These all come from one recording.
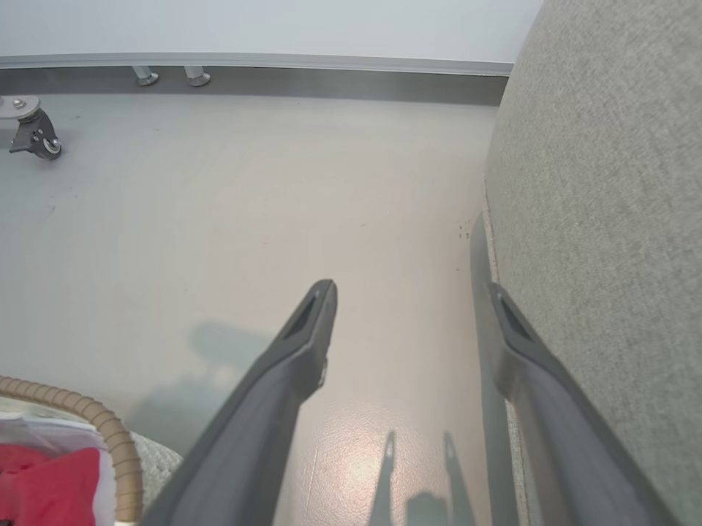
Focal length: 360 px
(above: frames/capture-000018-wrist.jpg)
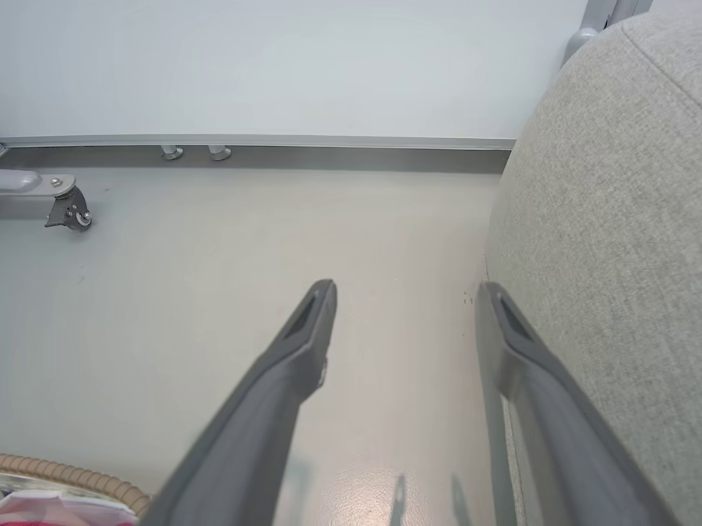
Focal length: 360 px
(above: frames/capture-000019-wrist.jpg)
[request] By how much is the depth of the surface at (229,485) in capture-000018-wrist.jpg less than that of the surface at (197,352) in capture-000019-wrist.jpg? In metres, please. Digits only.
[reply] 0.424
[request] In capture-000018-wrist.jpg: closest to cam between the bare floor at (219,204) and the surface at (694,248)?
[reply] surface at (694,248)
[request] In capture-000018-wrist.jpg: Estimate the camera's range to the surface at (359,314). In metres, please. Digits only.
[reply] 0.411
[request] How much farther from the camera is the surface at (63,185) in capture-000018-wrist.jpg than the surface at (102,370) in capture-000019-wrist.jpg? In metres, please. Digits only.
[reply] 0.107
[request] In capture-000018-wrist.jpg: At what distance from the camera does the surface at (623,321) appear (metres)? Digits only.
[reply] 0.114
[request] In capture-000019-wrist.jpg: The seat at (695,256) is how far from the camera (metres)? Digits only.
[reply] 0.112
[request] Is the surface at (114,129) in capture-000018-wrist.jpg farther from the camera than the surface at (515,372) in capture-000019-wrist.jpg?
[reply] Yes.
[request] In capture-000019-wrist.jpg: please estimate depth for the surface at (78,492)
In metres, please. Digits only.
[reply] 0.254
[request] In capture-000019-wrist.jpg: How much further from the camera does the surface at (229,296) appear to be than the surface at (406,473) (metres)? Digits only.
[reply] 0.184
